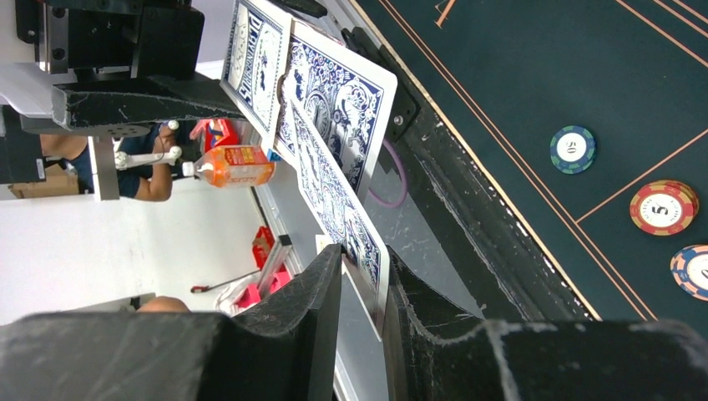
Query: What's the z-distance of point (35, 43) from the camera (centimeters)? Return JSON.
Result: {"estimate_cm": 16.9}
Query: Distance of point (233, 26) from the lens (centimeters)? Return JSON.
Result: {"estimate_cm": 21.5}
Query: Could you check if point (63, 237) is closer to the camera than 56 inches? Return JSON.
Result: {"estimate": false}
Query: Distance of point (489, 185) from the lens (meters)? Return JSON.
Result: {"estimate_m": 0.422}
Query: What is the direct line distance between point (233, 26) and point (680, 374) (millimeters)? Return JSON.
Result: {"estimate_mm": 243}
